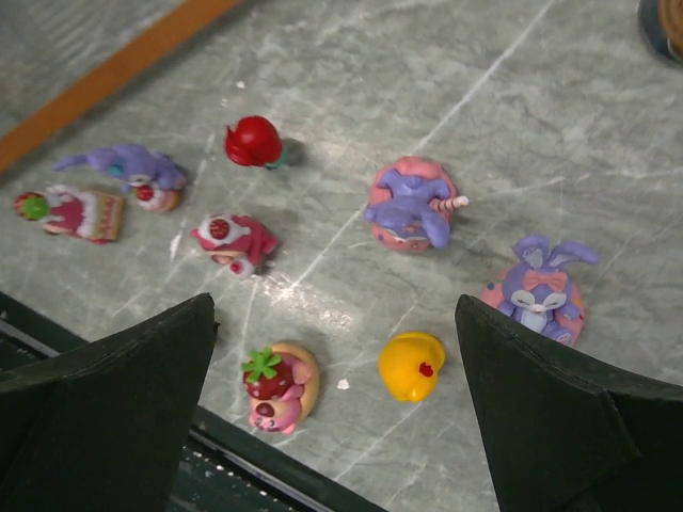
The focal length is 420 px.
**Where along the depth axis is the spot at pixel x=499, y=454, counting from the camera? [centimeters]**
10.6 centimeters

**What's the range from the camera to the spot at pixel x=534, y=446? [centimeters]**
8.6 centimeters

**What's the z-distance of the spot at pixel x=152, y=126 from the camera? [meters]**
0.351 meters

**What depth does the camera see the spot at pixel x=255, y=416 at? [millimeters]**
295 millimeters

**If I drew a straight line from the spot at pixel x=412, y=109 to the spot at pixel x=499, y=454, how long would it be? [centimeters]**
24.4 centimeters

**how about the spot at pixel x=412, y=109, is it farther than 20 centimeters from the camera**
Yes

